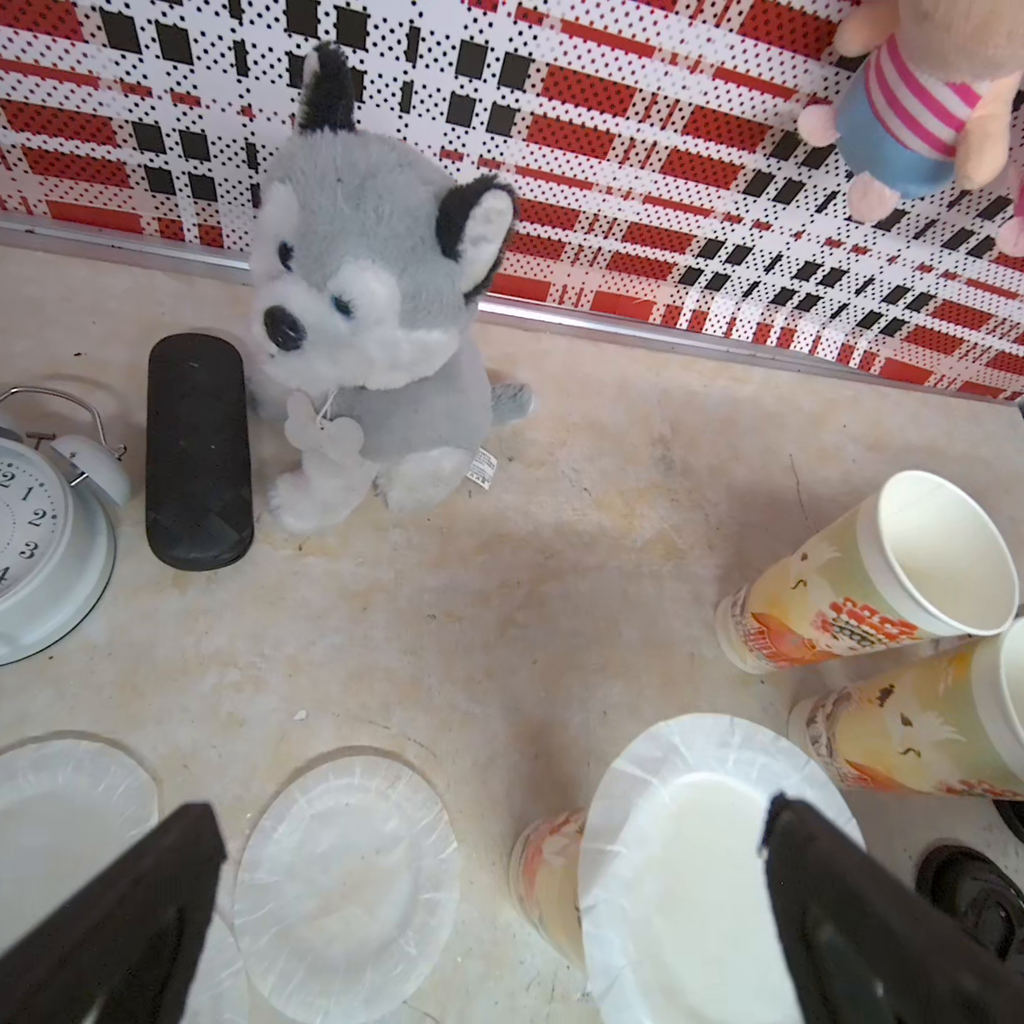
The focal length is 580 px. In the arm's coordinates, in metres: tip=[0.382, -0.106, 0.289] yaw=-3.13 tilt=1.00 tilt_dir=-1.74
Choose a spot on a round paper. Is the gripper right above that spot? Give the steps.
Round paper: pixel (347, 876)
Spot straight below the gripper: (364, 842)
Offset right in the image ≈ -0.007 m
Offset up in the image ≈ -0.016 m
Image right, in the arm's axes = (cos(yaw), sin(yaw)) = (cos(-3.13), sin(-3.13)) = (-1.000, -0.012)
Image up, in the arm's axes = (-sin(yaw), cos(yaw)) = (0.012, -1.000)
Move = offset right × image right + offset up × image up = -0.007 × (-1.000, -0.012) + (-0.016) × (0.012, -1.000) = (0.007, 0.016) m
New position = tip + move = (0.382, -0.106) + (0.007, 0.016) = (0.389, -0.090) m
Distance to move = √(0.007² + 0.016²) = 0.017 m
Lined up (within 0.02 m)? 0.017 < 0.02, so yes
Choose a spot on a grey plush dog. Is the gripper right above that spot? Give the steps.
Grey plush dog: pixel (375, 258)
Spot straight below the gripper: (364, 842)
Offset right in the image ≈ -0.031 m
Offset up in the image ≈ 0.206 m
Image right, in the arm's axes = (cos(yaw), sin(yaw)) = (cos(-3.13), sin(-3.13)) = (-1.000, -0.012)
Image up, in the arm's axes = (-sin(yaw), cos(yaw)) = (0.012, -1.000)
Move = offset right × image right + offset up × image up = -0.031 × (-1.000, -0.012) + 0.206 × (0.012, -1.000) = (0.033, -0.206) m
New position = tip + move = (0.382, -0.106) + (0.033, -0.206) = (0.415, -0.312) m
Distance to move = √(0.033² + (-0.206)²) = 0.209 m
Lined up (within 0.02 m)? 0.209 ≥ 0.02, so no
